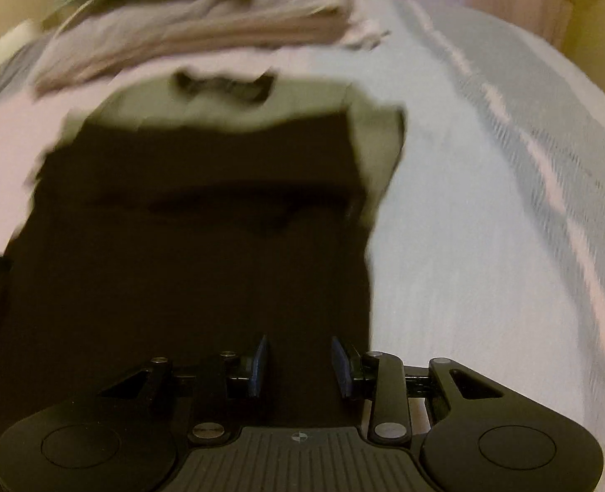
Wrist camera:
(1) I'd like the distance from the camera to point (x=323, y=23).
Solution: 35.6cm.
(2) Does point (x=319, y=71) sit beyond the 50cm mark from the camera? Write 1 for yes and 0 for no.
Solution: 0
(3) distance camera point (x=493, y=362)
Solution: 16.1cm.
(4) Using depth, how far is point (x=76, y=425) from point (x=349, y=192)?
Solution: 21.5cm.
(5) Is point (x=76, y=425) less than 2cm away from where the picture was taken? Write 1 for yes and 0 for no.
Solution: 0
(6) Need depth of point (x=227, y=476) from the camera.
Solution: 4.2cm.
